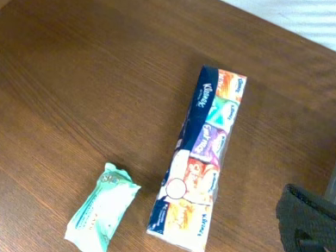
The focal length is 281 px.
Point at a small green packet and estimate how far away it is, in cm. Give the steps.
Position in the image: (101, 211)
Edges: (84, 202), (121, 220)
Size in the image = sqrt((121 - 84)**2 + (220 - 202)**2) = 41 px
Real size ~ 5.7 cm
Depth = focal length * real size / size in the image = 281 * 5.7 / 41 = 39.1 cm
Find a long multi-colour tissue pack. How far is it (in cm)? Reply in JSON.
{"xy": [198, 161], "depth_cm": 37.9}
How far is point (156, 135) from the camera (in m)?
0.463
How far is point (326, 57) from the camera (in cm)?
53.1
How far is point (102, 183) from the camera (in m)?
0.393
